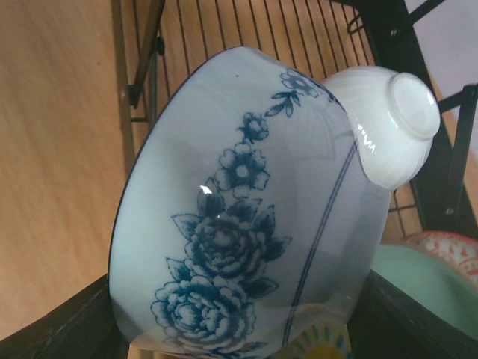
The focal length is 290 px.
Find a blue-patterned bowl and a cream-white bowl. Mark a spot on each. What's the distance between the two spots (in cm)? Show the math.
Blue-patterned bowl: at (239, 224), depth ~ 6.3 cm
Cream-white bowl: at (388, 120), depth ~ 21.3 cm
Gap across the image ~ 12.2 cm
Depth gap = 21.3 - 6.3 = 15.0 cm
Distance = sqrt(gap across the image**2 + depth gap**2) = sqrt(12.2**2 + 15.0**2) = 19.3 cm
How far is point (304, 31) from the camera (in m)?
0.317
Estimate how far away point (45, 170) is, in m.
0.192
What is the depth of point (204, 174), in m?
0.064
